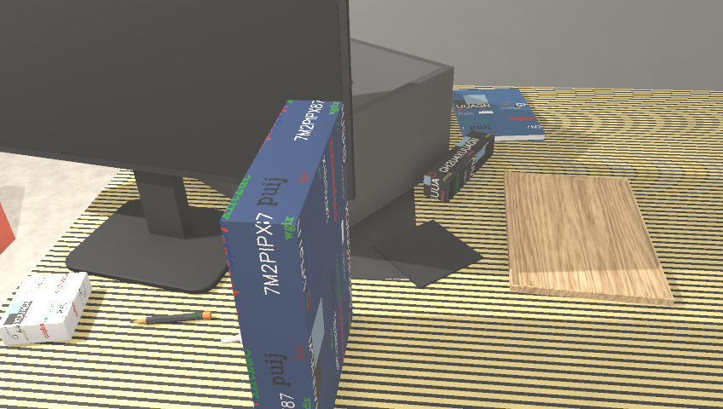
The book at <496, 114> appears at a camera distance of 113.4 cm.
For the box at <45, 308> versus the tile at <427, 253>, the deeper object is the tile.
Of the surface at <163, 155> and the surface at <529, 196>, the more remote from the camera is the surface at <529, 196>.
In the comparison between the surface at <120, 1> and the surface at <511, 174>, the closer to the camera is the surface at <120, 1>.
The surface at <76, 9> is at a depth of 67.0 cm.
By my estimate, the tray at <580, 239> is 82.2 cm from the camera.
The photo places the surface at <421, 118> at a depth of 89.7 cm.
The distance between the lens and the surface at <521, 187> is 93.6 cm.
